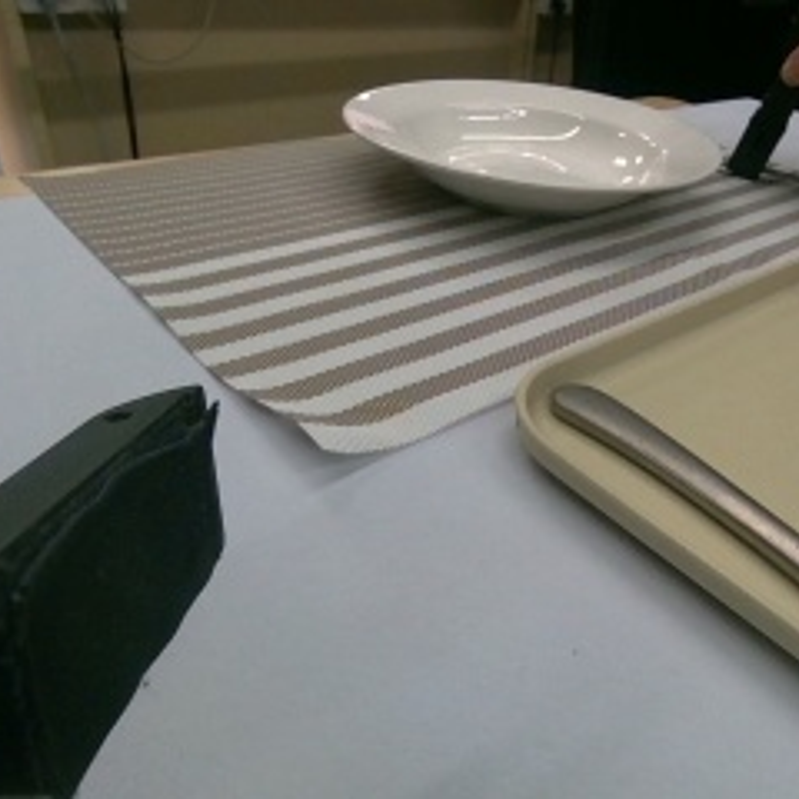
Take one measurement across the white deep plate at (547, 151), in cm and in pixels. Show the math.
Physical size ≈ 18.5 cm
Edges: (362, 134), (717, 166)
Size in pixels = √((717 − 362)² + (166 − 134)²) = 356 px
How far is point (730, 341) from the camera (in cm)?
28.8
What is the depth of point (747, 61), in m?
1.29
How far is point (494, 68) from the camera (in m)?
1.94
